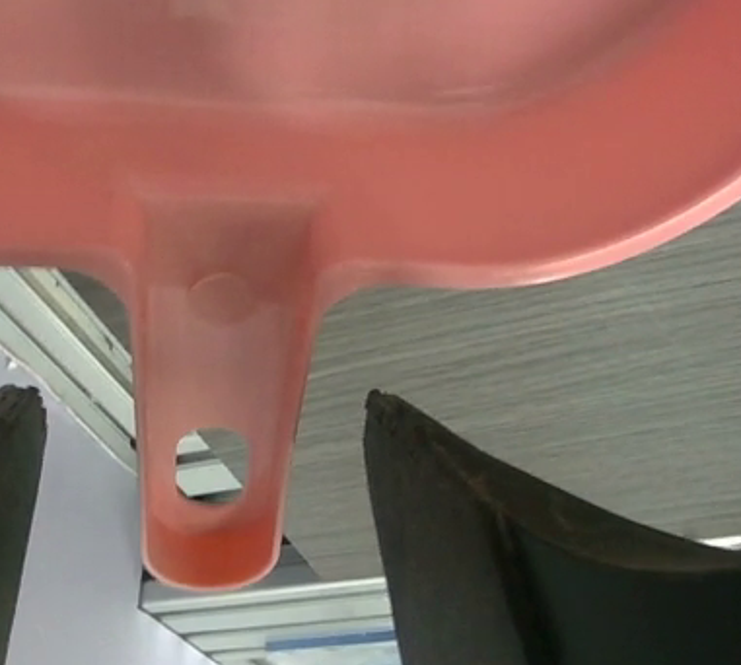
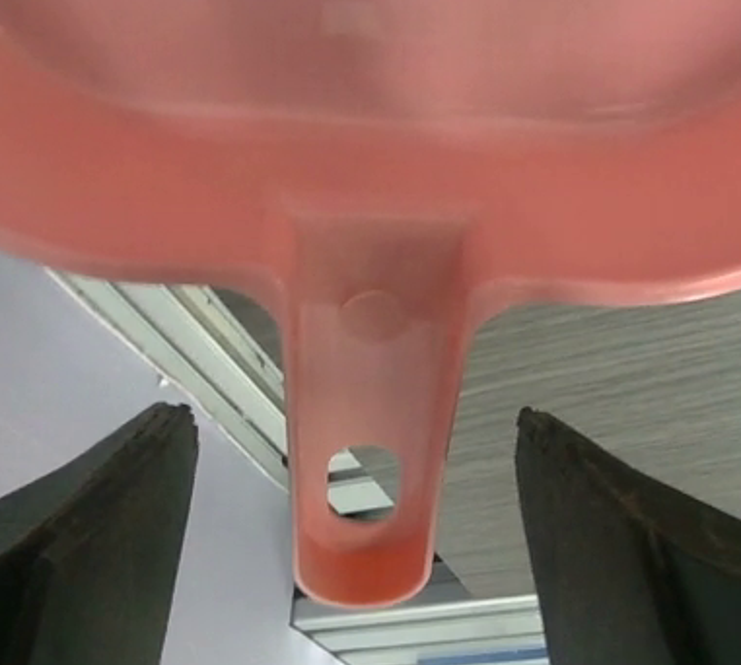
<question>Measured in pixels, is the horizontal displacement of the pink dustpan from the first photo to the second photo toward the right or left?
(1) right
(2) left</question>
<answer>(1)</answer>
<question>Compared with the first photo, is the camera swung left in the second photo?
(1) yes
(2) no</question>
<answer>(1)</answer>
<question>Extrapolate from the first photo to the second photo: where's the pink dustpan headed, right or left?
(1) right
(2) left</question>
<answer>(1)</answer>
